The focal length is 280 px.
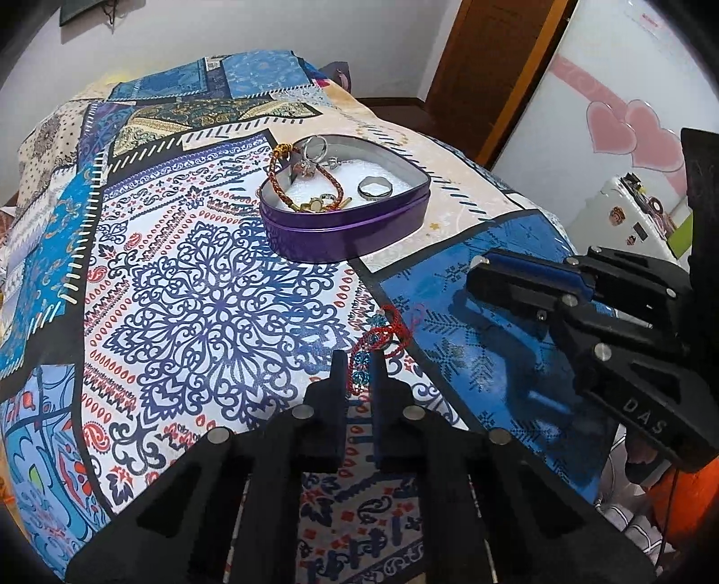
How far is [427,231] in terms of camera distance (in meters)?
0.17

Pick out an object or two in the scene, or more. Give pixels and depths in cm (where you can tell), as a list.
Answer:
- silver band [374, 188]
- door [490, 68]: 120.4 cm
- bedspread [189, 315]: 12.6 cm
- white fridge [629, 112]
- purple heart-shaped tin [346, 232]: 13.9 cm
- braided bracelet [279, 180]

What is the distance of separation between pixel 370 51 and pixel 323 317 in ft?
6.17

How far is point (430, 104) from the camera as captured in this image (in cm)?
174.8

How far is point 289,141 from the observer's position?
21.8cm

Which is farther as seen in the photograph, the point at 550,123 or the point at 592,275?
the point at 550,123

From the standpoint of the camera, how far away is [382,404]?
83 millimetres

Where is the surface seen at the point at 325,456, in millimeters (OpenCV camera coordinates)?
(-10, 46, 66)

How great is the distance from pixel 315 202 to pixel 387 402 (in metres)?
0.11

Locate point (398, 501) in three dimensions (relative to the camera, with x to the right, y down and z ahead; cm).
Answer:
(1.6, 8.6, 8.8)

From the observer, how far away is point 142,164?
0.569 feet

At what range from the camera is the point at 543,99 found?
703 mm

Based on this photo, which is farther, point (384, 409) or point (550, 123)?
point (550, 123)

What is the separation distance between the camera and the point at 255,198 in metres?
0.18

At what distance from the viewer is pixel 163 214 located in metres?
0.16

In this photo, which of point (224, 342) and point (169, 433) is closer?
point (169, 433)

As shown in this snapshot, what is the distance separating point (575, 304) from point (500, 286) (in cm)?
3.5

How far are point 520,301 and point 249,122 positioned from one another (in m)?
0.28
